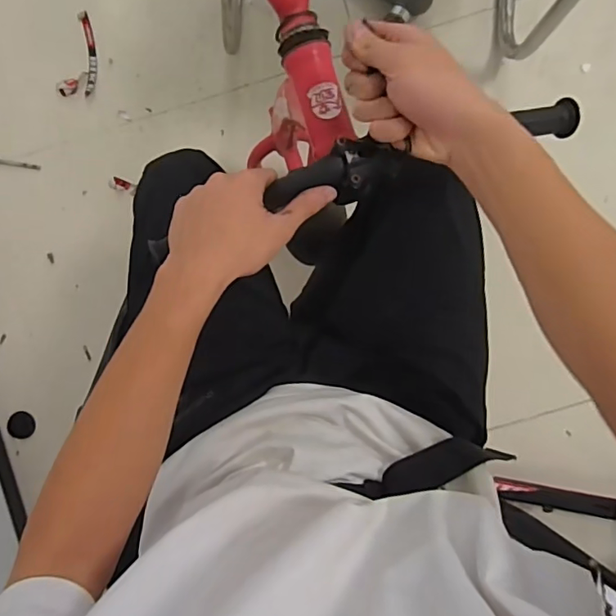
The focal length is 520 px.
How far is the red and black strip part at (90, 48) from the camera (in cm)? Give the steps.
Edge pixels: (84, 10), (91, 94)
True size ≈ 17.1 cm
Size in the image = √((91 - 84)² + (94 - 10)²) = 84 px
Distance from the camera = focal length · true size / size in the image = 520 · 17.1 / 84 = 105.9 cm
